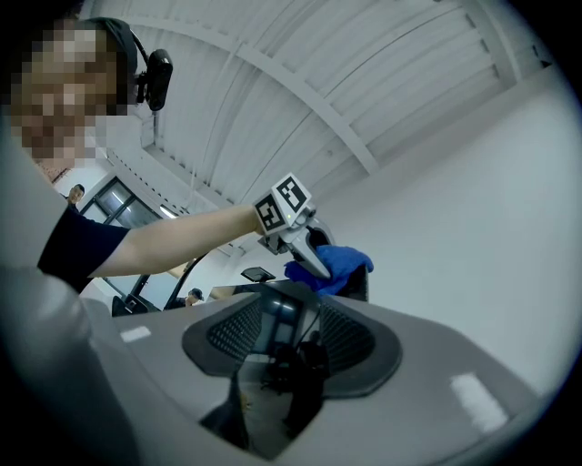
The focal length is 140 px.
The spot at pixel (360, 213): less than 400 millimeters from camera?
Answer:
no
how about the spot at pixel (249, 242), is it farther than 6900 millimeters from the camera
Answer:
no
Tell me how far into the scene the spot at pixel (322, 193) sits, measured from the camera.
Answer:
The camera sees the spot at pixel (322, 193) at a depth of 1516 millimeters.
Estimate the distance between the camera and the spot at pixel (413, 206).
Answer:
In this image, the depth of the spot at pixel (413, 206) is roughly 604 millimeters.
